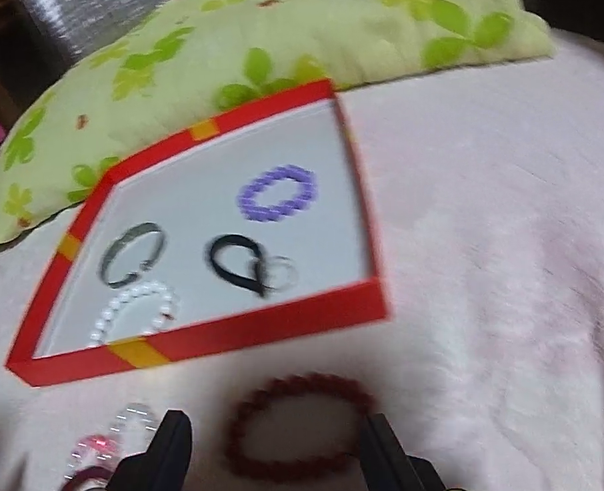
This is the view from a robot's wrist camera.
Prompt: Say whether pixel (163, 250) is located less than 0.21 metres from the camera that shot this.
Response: No.

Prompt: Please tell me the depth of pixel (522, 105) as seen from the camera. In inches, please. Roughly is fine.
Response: That's 12 inches.

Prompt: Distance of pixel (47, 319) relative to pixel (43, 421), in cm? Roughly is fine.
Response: Close to 9 centimetres.

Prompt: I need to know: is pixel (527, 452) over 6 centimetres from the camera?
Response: Yes.

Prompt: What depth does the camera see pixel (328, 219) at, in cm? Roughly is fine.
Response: Close to 26 centimetres.

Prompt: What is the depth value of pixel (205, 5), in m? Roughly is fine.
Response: Approximately 0.56 metres.

